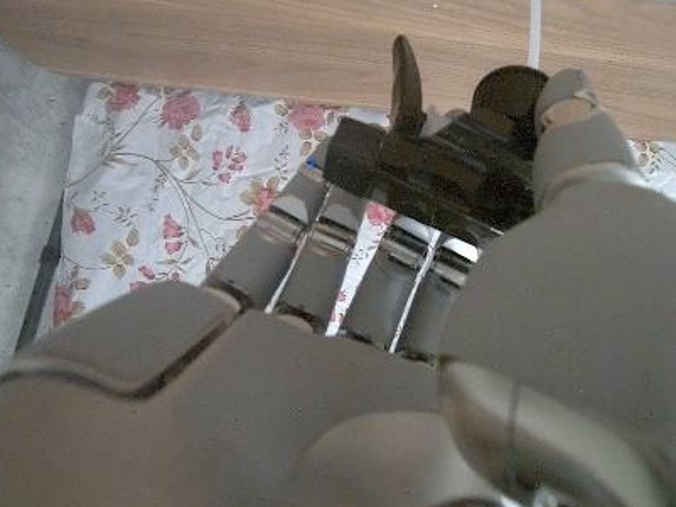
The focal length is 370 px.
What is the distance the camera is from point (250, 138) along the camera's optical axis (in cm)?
64.1

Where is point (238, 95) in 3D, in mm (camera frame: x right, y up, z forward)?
(-156, 238, 635)

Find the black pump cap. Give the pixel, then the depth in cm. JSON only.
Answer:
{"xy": [432, 162], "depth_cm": 10.1}

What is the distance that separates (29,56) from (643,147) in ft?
3.232

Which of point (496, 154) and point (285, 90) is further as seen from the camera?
point (285, 90)

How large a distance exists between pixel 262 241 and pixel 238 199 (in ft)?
1.766

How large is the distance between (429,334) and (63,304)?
65.5cm

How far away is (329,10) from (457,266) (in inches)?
16.50

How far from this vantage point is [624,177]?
0.231 feet

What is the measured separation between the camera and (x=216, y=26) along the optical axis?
0.493m

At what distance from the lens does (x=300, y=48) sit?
507 millimetres

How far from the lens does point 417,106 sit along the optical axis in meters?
0.112

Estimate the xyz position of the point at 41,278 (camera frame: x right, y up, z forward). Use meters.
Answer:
(-0.434, -0.034, 0.627)

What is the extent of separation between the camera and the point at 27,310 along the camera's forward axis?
2.040ft

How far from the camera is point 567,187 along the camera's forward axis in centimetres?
7.1

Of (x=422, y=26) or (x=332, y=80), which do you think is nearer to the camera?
(x=422, y=26)

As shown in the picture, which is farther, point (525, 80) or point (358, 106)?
point (358, 106)

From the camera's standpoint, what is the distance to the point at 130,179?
2.081 feet
